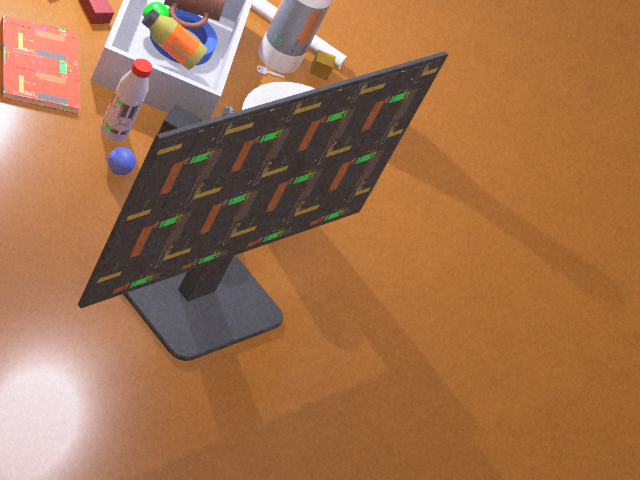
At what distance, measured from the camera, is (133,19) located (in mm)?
3816

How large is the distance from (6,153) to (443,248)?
73.1 cm

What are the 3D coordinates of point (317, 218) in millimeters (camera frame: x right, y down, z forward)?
(-4, -32, 3450)

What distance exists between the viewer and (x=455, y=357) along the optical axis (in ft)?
11.66

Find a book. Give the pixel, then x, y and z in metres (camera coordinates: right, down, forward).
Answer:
(39,65), at (-0.445, -0.277, 3.635)

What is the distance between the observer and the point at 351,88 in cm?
319.3

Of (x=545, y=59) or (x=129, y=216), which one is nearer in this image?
(x=129, y=216)

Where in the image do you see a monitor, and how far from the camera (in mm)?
(248, 202), 3257 mm

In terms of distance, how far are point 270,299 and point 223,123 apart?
0.51 meters

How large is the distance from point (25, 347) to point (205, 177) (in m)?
0.37

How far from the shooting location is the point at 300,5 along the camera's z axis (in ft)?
12.38

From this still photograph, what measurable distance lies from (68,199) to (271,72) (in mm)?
538

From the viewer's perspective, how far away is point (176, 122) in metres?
3.61

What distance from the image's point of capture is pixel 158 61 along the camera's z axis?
376.6 centimetres

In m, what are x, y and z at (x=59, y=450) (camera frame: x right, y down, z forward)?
(-0.356, 0.288, 3.130)

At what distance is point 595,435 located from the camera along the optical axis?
355.4cm

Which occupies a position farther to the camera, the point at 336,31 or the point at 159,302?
the point at 336,31

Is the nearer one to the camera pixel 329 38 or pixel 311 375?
pixel 311 375

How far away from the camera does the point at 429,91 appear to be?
13.097 ft
